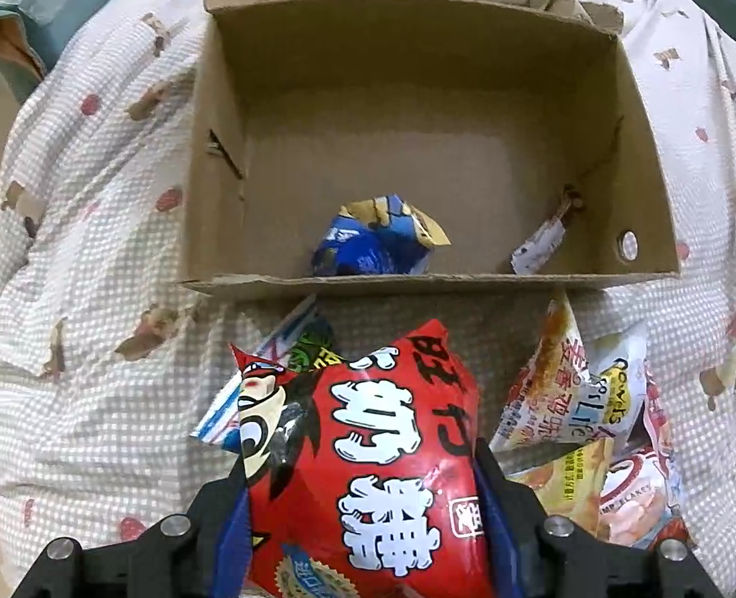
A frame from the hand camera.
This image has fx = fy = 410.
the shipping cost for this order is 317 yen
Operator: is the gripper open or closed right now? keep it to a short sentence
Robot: its jaws are partly open, with a red packet between them.
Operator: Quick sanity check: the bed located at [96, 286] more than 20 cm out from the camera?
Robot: yes
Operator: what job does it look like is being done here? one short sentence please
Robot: it looks like packets are being moved into or out of a cardboard box.
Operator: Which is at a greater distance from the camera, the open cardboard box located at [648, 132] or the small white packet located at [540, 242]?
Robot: The small white packet.
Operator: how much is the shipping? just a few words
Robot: 317 yen
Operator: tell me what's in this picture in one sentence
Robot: a gripper with a red packet between its jaws is in front of an open cardboard box on patterned checked fabric, with other colourful packets around.
